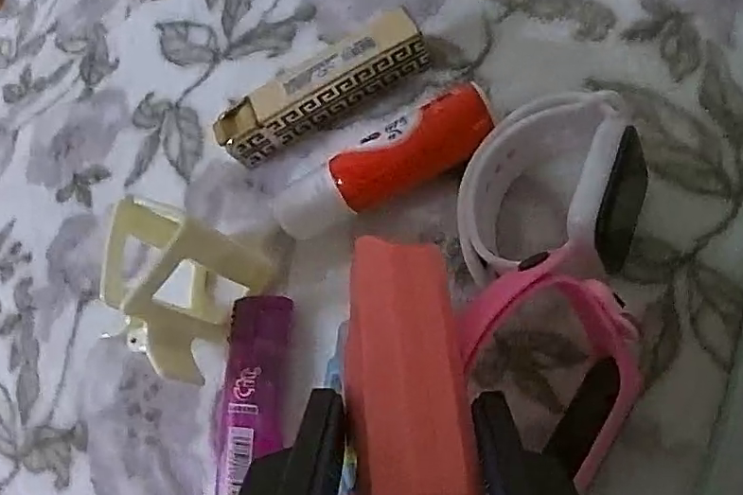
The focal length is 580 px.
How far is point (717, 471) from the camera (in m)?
0.13
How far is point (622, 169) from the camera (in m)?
0.14
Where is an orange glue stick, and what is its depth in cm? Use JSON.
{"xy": [407, 150], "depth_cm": 17.0}
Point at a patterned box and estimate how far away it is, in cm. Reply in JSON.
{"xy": [331, 89], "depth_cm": 19.4}
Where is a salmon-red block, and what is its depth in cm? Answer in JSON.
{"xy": [407, 392], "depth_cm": 10.1}
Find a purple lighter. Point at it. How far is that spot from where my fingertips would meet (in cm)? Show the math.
Where the fingertips would meet: at (402, 414), depth ~ 12.9 cm
Purple lighter: at (251, 382), depth ~ 16.8 cm
Ahead = object depth - fingertip depth = 16.8 - 12.9 = 3.9 cm
Right of the fingertips ~ -4.5 cm
Down from the fingertips ~ 0.2 cm
Total distance = sqrt(ahead**2 + right**2 + down**2) = sqrt(3.9**2 + (-4.5)**2 + 0.2**2) = 6.0 cm
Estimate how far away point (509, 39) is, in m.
0.20
